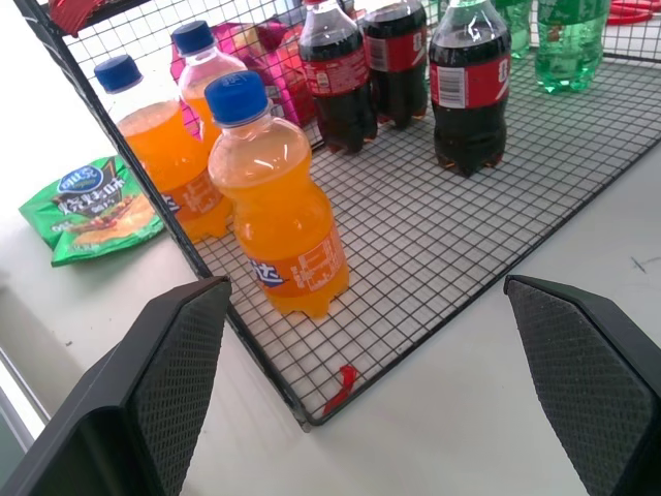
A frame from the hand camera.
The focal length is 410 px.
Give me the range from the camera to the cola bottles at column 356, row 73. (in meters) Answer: That's 0.362 meters.
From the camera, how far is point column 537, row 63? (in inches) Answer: Roughly 16.3 inches from the viewpoint.
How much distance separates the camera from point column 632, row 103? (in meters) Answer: 0.378 meters or so.
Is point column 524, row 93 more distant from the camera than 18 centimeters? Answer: Yes
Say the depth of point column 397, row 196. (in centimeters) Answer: About 36.1 centimeters.
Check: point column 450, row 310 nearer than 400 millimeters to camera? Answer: Yes
